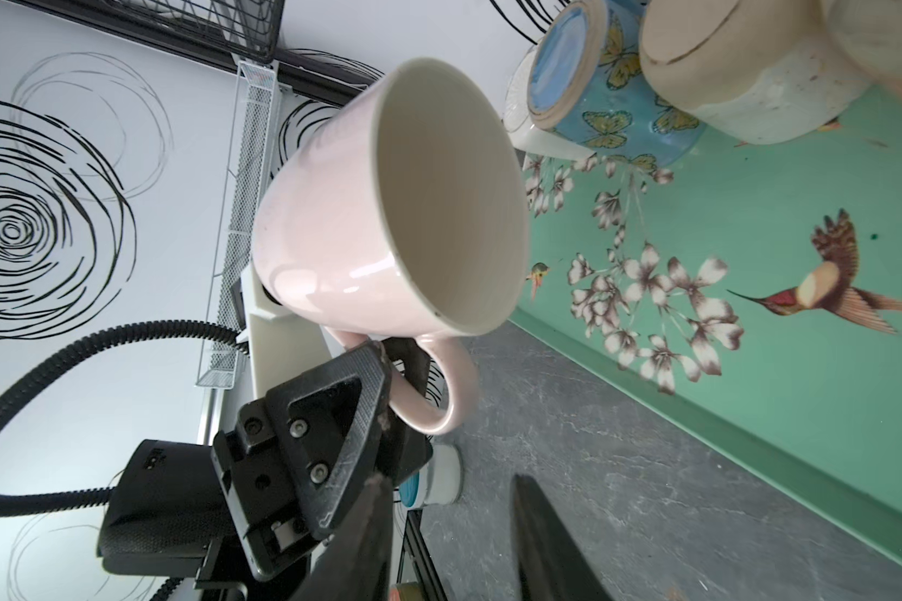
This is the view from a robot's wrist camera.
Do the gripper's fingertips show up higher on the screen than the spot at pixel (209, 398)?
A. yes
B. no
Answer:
B
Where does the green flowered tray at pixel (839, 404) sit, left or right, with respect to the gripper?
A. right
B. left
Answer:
A
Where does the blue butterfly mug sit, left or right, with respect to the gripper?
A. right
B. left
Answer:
A
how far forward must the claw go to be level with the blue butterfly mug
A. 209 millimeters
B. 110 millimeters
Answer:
A
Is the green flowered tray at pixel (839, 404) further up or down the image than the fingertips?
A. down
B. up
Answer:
B
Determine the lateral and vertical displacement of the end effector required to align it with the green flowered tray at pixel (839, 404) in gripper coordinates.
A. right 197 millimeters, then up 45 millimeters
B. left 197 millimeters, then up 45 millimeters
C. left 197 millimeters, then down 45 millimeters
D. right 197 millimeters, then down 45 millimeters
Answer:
D
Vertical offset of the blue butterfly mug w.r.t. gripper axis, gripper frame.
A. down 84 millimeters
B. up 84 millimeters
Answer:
B
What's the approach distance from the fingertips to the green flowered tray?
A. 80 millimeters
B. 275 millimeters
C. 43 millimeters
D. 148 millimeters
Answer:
A
